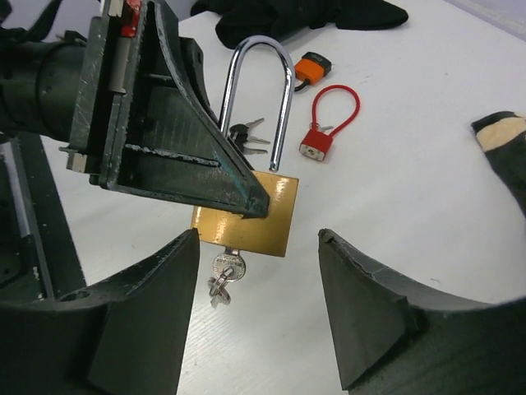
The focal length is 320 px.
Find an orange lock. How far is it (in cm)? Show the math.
Position in the image: (311, 67)
Edge pixels: (298, 61), (318, 82)
Apparent span = √((318 − 298)² + (82 − 61)²) = 29 px
Real span ≈ 4.3 cm
Distance = focal length × real span ÷ apparent span = 320 × 4.3 ÷ 29 = 47.4 cm
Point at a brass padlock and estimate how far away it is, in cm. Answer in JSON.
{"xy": [273, 233], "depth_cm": 17.5}
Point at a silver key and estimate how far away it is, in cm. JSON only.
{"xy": [228, 267], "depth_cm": 19.5}
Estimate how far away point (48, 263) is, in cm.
36.2
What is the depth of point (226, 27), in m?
0.51
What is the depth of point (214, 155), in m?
0.17
